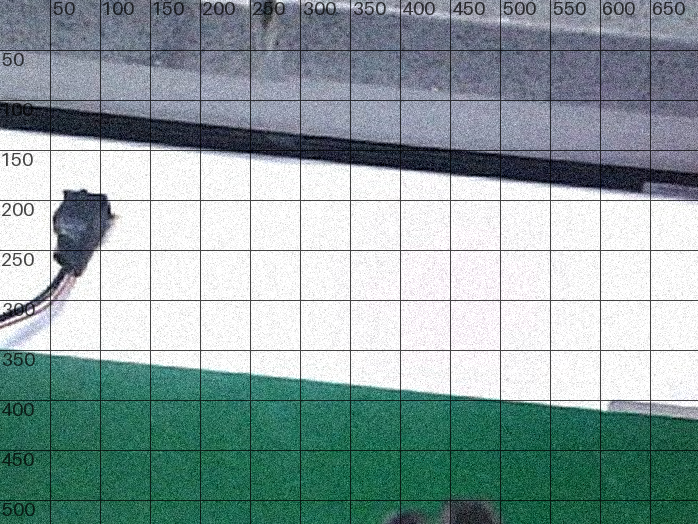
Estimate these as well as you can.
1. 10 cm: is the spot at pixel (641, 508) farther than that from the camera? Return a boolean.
true
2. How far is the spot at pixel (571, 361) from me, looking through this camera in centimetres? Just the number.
43.1
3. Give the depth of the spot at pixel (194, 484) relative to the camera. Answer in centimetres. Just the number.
32.3
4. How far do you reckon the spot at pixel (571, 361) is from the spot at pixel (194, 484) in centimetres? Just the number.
17.9
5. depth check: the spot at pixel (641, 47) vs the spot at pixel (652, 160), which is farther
spot at pixel (652, 160)
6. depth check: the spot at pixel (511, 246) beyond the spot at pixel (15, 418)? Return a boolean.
true
